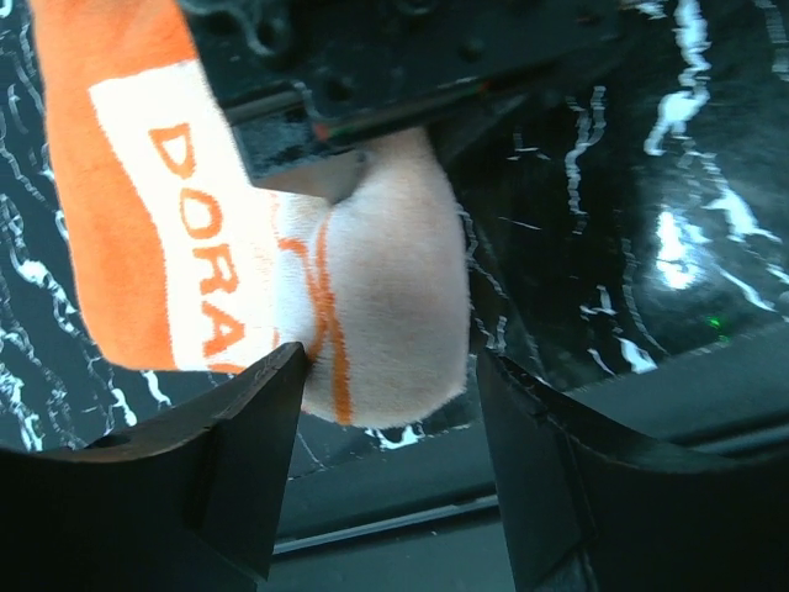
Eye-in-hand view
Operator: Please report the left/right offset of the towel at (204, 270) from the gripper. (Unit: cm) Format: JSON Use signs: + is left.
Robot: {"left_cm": 9}
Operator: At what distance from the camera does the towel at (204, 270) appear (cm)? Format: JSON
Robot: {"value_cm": 22}
